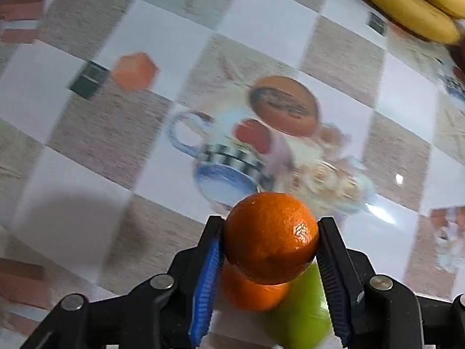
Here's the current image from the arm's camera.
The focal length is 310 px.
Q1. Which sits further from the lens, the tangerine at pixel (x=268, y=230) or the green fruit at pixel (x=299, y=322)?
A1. The green fruit

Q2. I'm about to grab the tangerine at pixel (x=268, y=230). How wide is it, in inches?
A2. Roughly 1.3 in

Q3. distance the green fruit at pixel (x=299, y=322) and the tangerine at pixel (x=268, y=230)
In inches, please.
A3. Roughly 3.1 in

